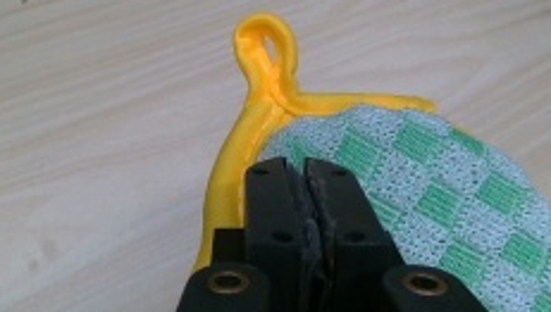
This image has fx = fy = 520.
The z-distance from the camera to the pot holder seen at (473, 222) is 5.0 inches.
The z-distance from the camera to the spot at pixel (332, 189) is 3.9 inches.
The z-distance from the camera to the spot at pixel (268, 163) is 4.6 inches.
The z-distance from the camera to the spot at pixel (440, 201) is 5.1 inches.
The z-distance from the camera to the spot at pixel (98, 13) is 10.6 inches.
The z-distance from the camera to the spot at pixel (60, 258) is 8.2 inches.
